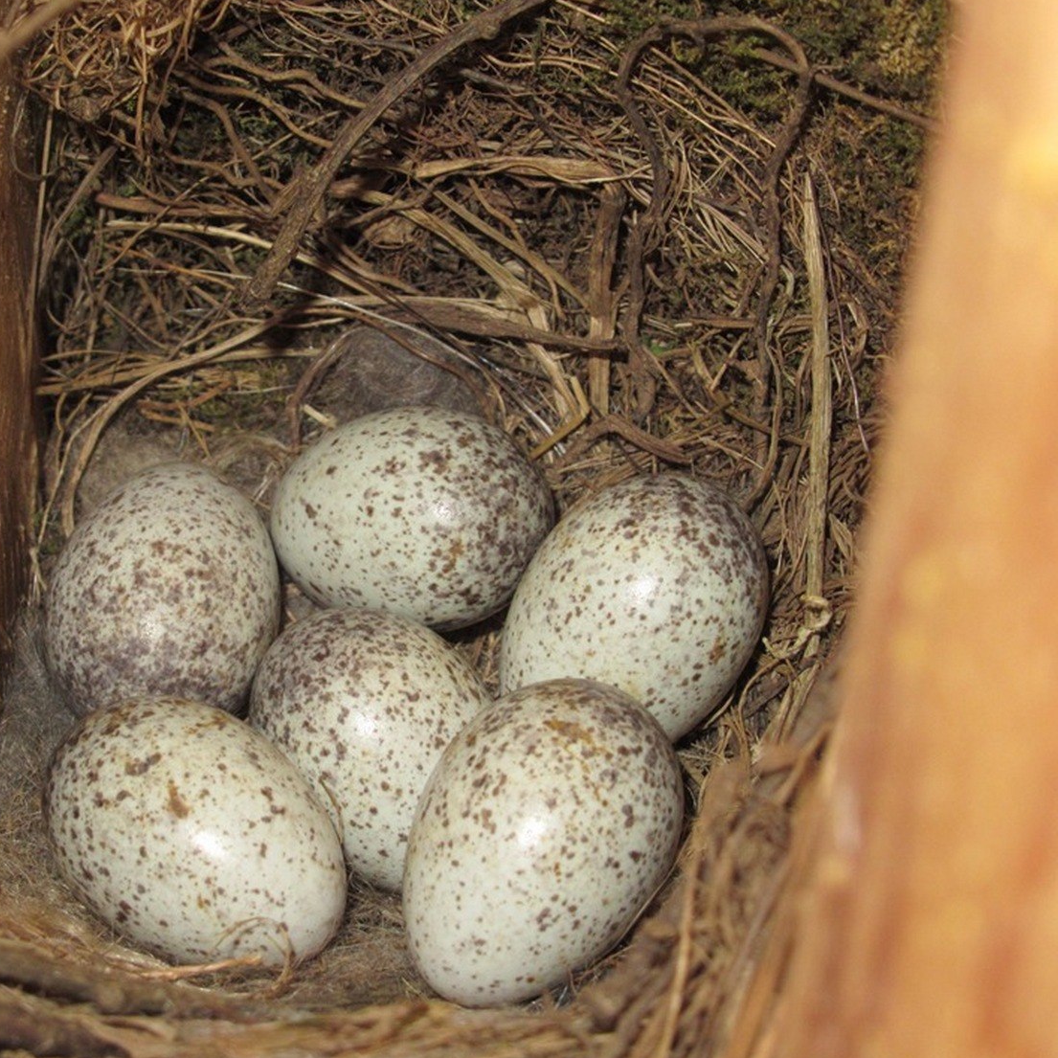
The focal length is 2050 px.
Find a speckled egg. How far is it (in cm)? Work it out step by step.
Pixel: (537, 840)
Edge pixels: (445, 996), (626, 699)
Apparent size = sqrt((626 - 445)**2 + (996 - 699)**2) = 348 px
Real size ~ 2.2 cm
Depth = focal length * real size / apparent size = 2050 * 2.2 / 348 = 13.0 cm
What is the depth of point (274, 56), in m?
0.155
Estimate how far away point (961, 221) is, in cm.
8.8
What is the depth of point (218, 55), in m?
0.155
